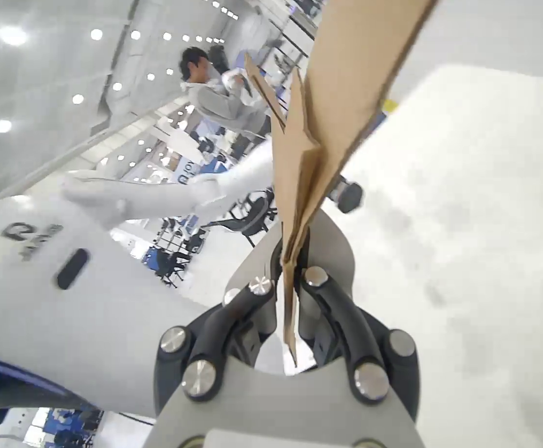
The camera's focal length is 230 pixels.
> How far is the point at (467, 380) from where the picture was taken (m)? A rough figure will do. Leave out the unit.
0.28
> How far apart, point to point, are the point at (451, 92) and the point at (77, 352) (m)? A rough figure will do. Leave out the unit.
0.88
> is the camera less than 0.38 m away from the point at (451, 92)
No
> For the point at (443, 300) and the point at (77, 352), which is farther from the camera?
point at (443, 300)
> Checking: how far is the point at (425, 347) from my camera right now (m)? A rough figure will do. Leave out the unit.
0.34
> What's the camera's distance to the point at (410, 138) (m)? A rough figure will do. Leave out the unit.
0.57
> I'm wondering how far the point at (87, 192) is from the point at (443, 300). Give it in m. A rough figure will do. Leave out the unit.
0.68
